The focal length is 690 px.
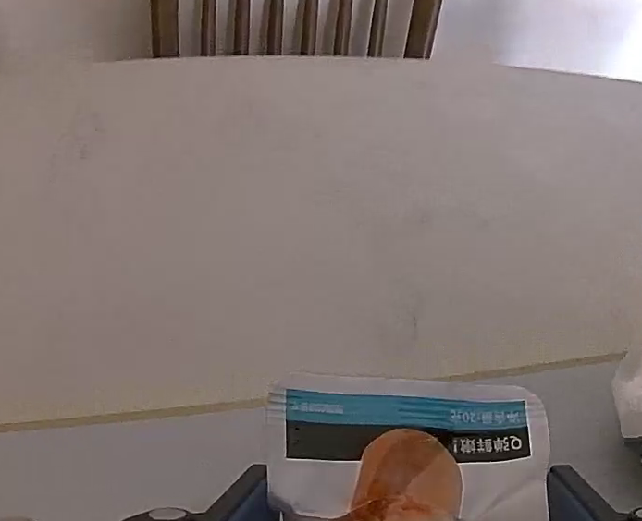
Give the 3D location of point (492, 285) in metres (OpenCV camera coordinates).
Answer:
(0.066, 0.010, 0.263)

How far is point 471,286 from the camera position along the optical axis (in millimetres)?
260

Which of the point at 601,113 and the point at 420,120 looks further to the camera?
the point at 601,113

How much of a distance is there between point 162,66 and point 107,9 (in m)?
0.633

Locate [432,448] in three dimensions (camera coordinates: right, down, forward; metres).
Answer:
(0.023, 0.040, 0.144)

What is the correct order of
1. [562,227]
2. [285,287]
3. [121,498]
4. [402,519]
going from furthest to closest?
[562,227], [285,287], [121,498], [402,519]

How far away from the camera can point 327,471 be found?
0.456 feet

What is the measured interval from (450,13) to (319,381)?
1.048 m

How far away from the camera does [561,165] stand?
353mm

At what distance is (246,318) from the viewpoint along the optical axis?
238 millimetres

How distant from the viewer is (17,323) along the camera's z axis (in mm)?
227

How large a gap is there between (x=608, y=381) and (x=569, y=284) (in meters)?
0.055

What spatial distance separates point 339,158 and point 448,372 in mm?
146

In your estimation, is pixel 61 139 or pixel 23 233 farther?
pixel 61 139

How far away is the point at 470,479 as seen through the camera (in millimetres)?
141

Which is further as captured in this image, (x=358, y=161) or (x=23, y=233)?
(x=358, y=161)

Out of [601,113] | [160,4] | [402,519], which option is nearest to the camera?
[402,519]

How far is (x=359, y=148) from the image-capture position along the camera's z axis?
34.7 cm

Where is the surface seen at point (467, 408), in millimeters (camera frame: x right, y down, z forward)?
(32, 33, 149)

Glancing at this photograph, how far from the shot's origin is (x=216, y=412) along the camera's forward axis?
7.98 inches

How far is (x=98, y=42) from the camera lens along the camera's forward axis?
98.4 centimetres

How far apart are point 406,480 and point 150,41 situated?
0.984 meters
